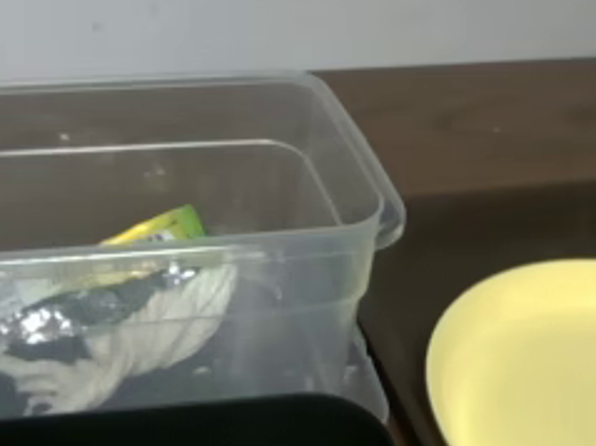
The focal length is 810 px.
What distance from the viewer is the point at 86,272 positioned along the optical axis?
23.7 centimetres

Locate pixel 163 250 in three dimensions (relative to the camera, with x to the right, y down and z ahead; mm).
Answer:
(-40, 8, 239)

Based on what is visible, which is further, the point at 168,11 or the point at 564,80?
the point at 564,80

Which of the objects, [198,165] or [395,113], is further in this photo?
[395,113]

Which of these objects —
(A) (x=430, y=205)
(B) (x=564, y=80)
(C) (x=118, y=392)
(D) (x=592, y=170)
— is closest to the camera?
(C) (x=118, y=392)

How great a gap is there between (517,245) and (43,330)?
0.877 ft

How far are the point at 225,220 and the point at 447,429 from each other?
13.9cm

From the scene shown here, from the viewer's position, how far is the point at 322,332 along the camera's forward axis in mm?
280

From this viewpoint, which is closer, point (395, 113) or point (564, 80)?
point (395, 113)

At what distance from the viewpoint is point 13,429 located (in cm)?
25.1

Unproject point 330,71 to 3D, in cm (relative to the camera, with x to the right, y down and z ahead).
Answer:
(2.3, -11.7, 62.7)

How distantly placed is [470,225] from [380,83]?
20.3 centimetres

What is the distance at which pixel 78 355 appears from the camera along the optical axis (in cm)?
25.7

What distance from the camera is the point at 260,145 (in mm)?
362

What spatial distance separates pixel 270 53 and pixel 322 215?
31.0cm

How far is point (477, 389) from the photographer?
33.3 centimetres

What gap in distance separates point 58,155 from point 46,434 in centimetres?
13.6

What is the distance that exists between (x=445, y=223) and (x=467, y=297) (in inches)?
3.55

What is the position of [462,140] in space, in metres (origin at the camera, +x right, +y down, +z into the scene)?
(0.105, -0.054, 0.541)

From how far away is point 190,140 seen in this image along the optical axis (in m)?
0.356

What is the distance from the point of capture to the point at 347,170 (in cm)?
29.8

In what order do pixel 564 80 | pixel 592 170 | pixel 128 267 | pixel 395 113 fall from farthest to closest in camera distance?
pixel 564 80 > pixel 395 113 > pixel 592 170 > pixel 128 267

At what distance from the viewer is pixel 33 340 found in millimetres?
249
